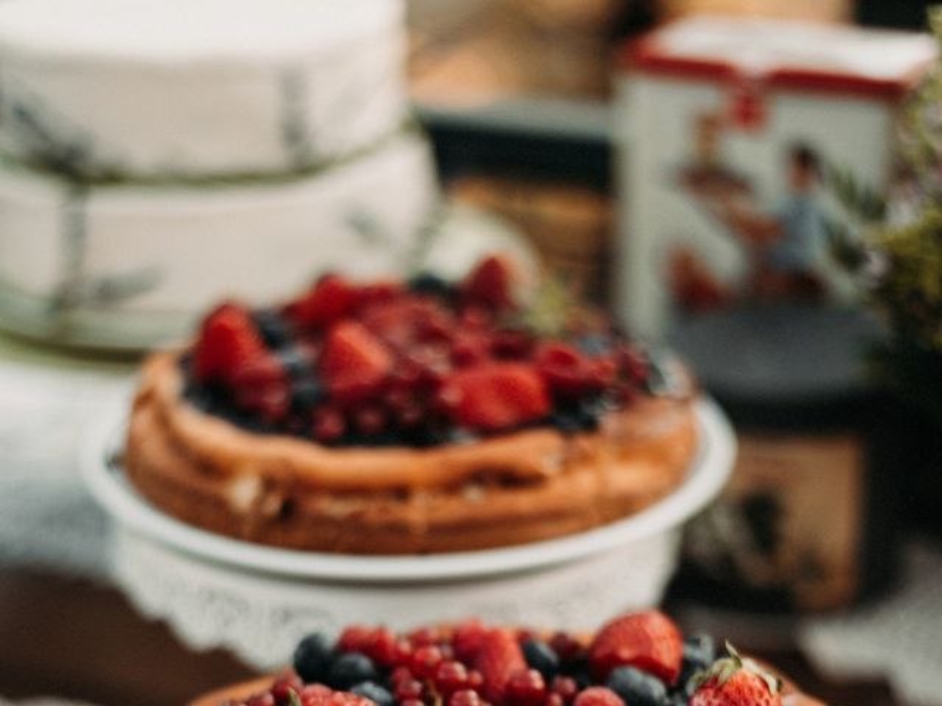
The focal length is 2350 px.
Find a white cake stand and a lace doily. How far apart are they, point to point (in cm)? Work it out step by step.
White cake stand: pixel (386, 586), depth ~ 102.5 cm
Lace doily: pixel (396, 605), depth ~ 102.0 cm
Offset in the image plane ~ 0.9 cm
Depth offset = 102.5 - 102.0 = 0.5 cm
Distance = sqrt(offset in the image plane**2 + depth offset**2) = sqrt(0.9**2 + 0.5**2) = 1.0 cm
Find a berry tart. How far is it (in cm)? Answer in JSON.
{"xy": [411, 416], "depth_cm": 106.5}
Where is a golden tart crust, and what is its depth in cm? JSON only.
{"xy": [398, 475], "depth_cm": 104.7}
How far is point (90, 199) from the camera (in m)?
1.219
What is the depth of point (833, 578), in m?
1.300
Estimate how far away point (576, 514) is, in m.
1.060
